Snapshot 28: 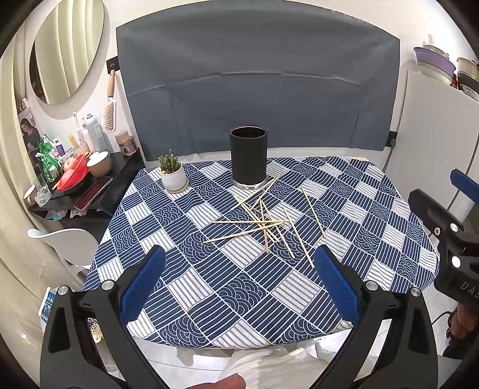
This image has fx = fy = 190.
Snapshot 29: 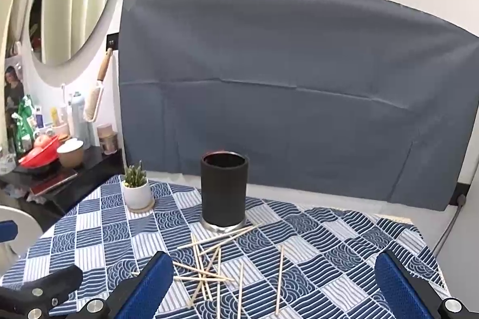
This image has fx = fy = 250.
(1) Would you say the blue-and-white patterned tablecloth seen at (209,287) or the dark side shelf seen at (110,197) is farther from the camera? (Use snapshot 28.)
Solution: Probably the dark side shelf.
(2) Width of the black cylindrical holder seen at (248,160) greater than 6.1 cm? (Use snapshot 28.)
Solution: Yes.
